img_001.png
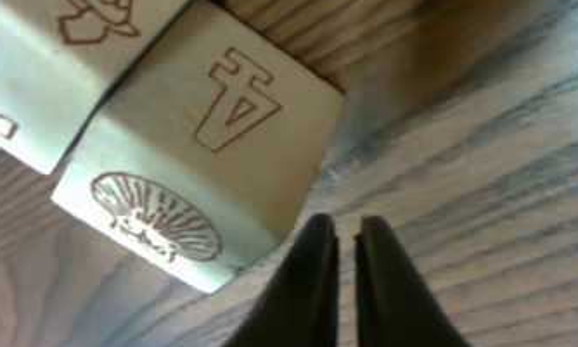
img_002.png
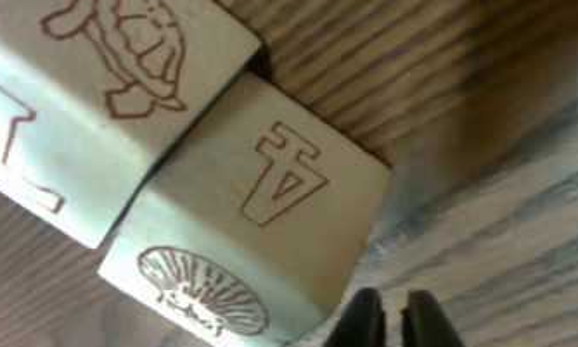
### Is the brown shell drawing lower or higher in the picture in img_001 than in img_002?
higher

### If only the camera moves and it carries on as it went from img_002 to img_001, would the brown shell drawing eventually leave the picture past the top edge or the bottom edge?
the top edge

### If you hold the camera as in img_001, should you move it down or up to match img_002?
up

